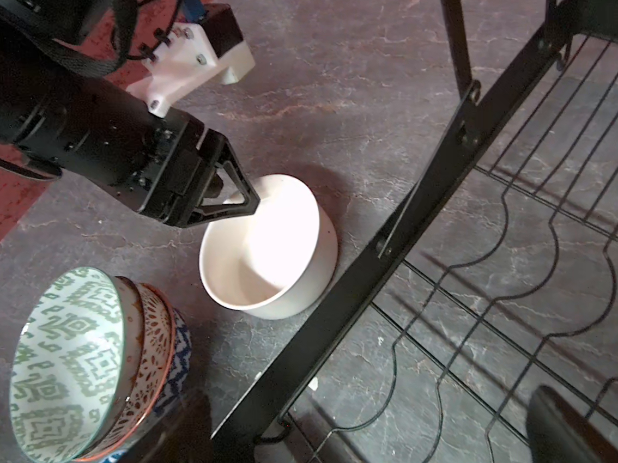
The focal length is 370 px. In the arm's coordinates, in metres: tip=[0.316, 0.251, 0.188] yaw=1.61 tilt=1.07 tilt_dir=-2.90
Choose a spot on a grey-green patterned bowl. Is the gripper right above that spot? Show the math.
Grey-green patterned bowl: at (70, 357)
Spot straight below the gripper: (454, 436)
Gap right in the image ≈ -0.287 m
Gap up in the image ≈ 0.053 m
Image right, in the arm's axes = (cos(yaw), sin(yaw)) = (cos(1.61), sin(1.61)) = (-0.039, 0.999)
Image up, in the arm's axes = (-sin(yaw), cos(yaw)) = (-0.999, -0.039)
Move = gap right × image right + gap up × image up = -0.287 × (-0.039, 0.999) + 0.053 × (-0.999, -0.039) = (-0.042, -0.289) m
Target = tip + move = (0.316, 0.251) + (-0.042, -0.289) = (0.274, -0.038) m
Length of the move = √((-0.042)² + (-0.289)²) = 0.292 m
Lined up (within 0.02 m)? 0.292 ≥ 0.02, so no
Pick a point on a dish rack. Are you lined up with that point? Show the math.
Dish rack: at (531, 275)
Spot straight below the gripper: (454, 436)
Gap right in the image ≈ 0.068 m
Gap up in the image ≈ 0.090 m
Image right, in the arm's axes = (cos(yaw), sin(yaw)) = (cos(1.61), sin(1.61)) = (-0.039, 0.999)
Image up, in the arm's axes = (-sin(yaw), cos(yaw)) = (-0.999, -0.039)
Move = gap right × image right + gap up × image up = 0.068 × (-0.039, 0.999) + 0.090 × (-0.999, -0.039) = (-0.093, 0.064) m
Target = tip + move = (0.316, 0.251) + (-0.093, 0.064) = (0.223, 0.315) m
Length of the move = √((-0.093)² + 0.064²) = 0.113 m
Lined up (within 0.02 m)? 0.113 ≥ 0.02, so no
